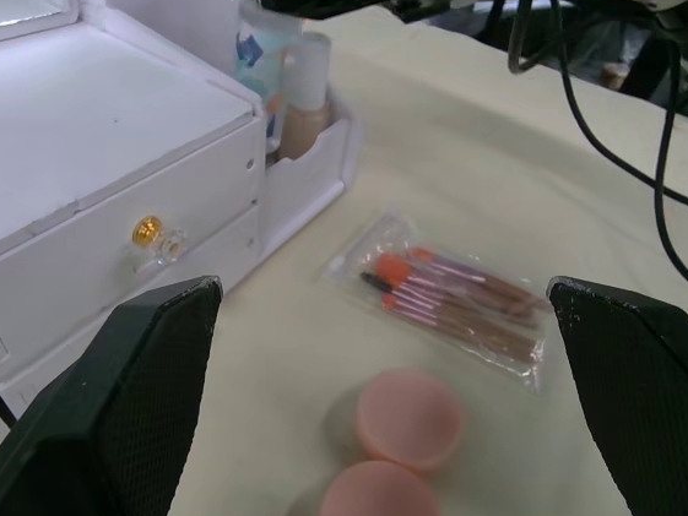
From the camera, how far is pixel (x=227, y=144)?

9in

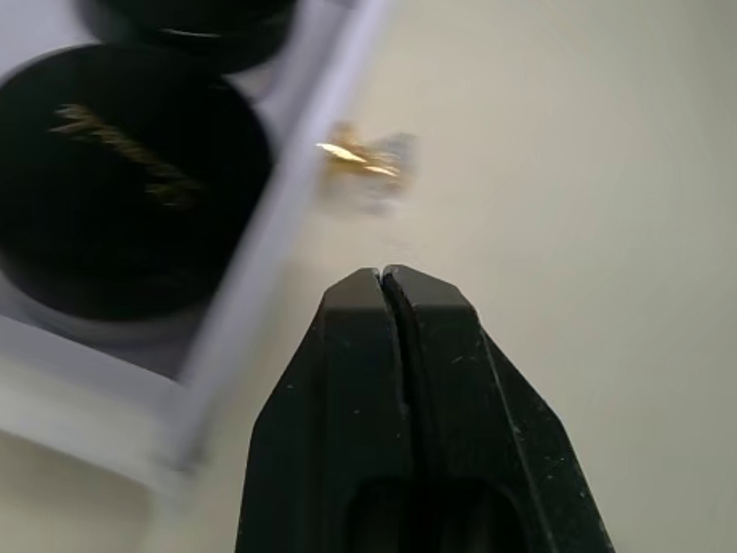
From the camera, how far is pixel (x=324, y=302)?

3in

